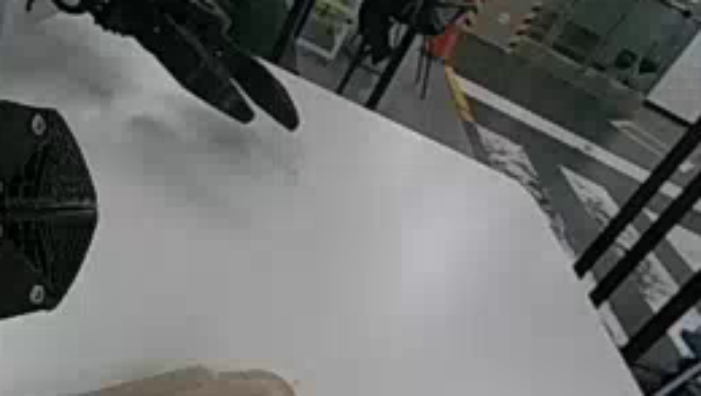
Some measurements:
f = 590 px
Taking depth into account, what's the distance between point <653, 152> and point <505, 195>? A rough figure will do. Reply in plain English.
The distance separating point <653, 152> and point <505, 195> is roughly 6.0 metres.

Estimate the camera's range to point <572, 90>. A rough figure will do. Reply in plain English.
The estimated depth of point <572, 90> from the camera is 6.6 metres.

What is the distance between point <572, 90> and point <419, 79>, measured point to point? A rough figure will do. Reply in plain English.
The segment joining point <572, 90> and point <419, 79> has a length of 2.5 metres.

